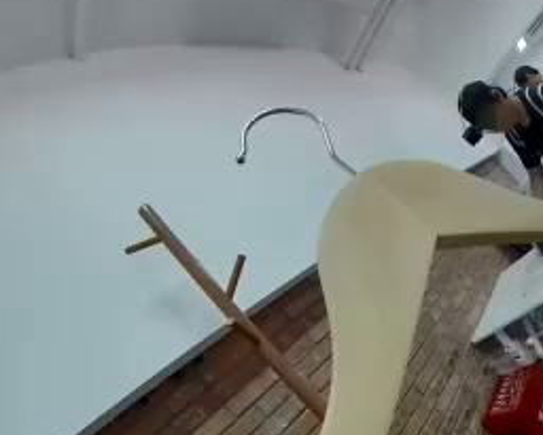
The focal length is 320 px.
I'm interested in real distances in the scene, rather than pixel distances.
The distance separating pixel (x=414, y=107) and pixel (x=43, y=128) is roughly 9.4 feet.
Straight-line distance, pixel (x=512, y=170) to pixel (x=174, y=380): 14.2 feet.
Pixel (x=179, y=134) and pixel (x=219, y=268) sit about 2.3 feet from each other.
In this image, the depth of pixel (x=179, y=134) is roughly 4.5 feet.
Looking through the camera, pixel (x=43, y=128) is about 3.9 feet away.
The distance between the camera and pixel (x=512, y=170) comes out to 11.4 feet.
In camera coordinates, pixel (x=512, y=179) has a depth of 11.0 feet.
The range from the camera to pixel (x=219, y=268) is 3.0 feet.
